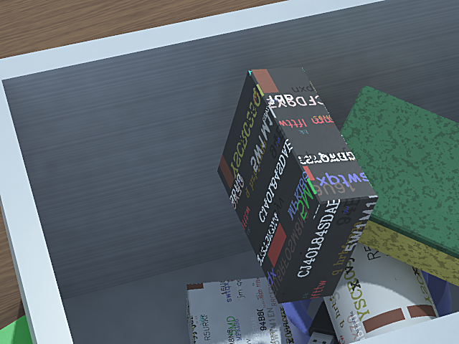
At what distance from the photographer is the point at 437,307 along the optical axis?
22.00 inches

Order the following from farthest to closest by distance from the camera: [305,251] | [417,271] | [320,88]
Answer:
1. [320,88]
2. [417,271]
3. [305,251]

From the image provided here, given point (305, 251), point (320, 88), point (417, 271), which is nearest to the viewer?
point (305, 251)

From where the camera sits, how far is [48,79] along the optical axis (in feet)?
1.58

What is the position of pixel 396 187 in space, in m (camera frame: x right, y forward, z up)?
(0.082, 0.497, -0.008)

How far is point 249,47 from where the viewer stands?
0.51 metres

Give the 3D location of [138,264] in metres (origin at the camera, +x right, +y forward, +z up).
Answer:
(-0.058, 0.645, -0.059)

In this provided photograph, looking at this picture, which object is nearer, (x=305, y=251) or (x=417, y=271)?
(x=305, y=251)

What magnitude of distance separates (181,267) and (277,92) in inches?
8.77

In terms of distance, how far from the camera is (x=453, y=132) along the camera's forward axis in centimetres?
51.7

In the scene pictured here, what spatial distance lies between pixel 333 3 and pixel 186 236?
0.19 meters

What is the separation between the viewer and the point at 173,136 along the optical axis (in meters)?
0.55

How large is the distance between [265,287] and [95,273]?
0.350ft

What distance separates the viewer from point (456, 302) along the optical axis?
2.175 ft

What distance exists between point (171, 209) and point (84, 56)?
5.92 inches

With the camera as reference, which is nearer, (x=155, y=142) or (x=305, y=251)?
(x=305, y=251)

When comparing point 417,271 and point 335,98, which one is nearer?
point 417,271

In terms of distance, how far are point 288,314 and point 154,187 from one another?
0.349 ft

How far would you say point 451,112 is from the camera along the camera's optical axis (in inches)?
24.49

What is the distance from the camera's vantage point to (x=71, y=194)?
56.0 centimetres

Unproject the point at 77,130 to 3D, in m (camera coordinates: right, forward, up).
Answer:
(-0.078, 0.518, 0.022)

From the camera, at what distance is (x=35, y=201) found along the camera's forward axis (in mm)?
554

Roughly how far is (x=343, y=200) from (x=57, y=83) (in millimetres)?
152
